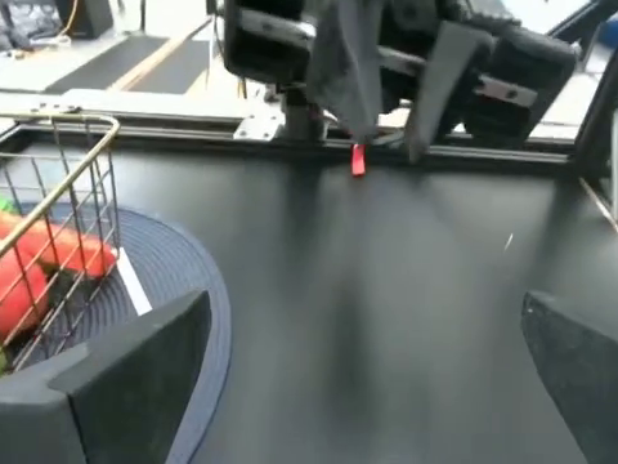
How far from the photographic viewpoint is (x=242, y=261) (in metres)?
0.382

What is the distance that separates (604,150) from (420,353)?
0.364 m

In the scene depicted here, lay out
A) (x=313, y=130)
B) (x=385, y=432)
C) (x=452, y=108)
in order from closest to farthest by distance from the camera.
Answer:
(x=452, y=108), (x=385, y=432), (x=313, y=130)

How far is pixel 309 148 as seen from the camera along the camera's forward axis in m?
0.525

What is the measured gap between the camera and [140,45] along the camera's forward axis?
3.662m

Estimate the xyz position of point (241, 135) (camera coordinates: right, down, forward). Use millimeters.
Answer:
(-85, -121, 535)

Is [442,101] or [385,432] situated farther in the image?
[385,432]

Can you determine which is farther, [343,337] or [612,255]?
[612,255]

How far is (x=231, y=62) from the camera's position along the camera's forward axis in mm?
239

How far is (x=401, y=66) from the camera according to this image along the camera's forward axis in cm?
22.9

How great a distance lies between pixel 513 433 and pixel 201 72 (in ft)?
10.928

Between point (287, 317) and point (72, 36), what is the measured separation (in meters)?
4.370

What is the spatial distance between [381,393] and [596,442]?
0.213 metres

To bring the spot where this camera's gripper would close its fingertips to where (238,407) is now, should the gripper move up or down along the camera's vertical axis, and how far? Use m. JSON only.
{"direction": "down", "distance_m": 0.095}

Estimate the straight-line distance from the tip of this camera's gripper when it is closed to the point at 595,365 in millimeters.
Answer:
51

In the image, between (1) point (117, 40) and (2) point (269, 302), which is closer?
(2) point (269, 302)

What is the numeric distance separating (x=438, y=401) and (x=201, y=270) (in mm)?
220

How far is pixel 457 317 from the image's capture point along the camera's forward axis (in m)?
0.331

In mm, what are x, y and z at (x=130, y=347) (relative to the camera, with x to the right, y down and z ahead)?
(-31, 20, 73)

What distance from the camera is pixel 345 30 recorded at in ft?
0.647

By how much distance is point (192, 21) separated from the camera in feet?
13.822

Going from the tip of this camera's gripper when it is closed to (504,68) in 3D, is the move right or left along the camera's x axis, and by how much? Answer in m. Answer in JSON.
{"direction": "right", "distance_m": 0.092}

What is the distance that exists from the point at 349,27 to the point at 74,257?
26.1 centimetres

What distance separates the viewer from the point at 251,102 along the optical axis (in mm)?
625

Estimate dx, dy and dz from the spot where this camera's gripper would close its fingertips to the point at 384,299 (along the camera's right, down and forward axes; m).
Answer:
(0.047, 0.037, 0.238)

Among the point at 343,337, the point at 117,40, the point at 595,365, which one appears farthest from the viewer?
the point at 117,40

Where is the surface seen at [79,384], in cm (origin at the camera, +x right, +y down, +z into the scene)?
(-3.3, 2.2, 6.1)
